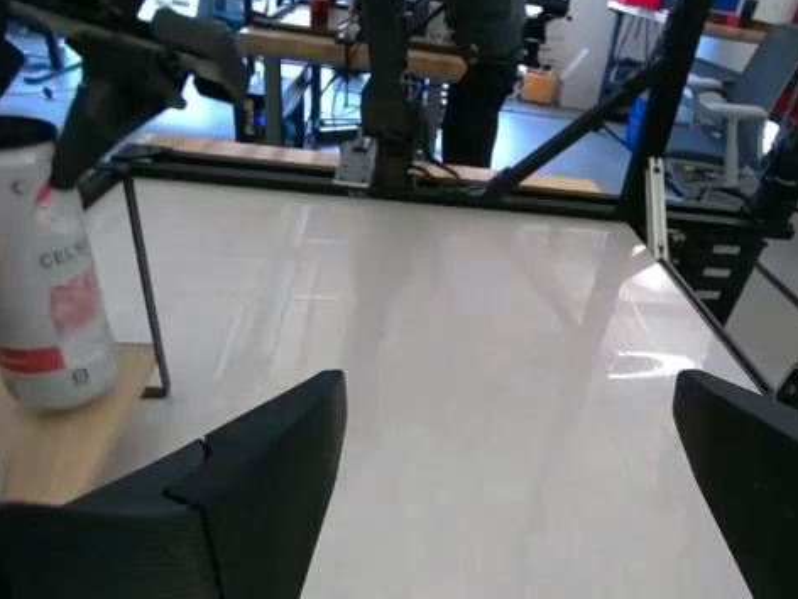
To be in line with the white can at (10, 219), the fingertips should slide 22.4cm left.
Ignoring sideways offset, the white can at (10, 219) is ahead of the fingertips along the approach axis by 15.7cm.
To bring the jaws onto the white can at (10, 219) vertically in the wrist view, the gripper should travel 0.3cm up.
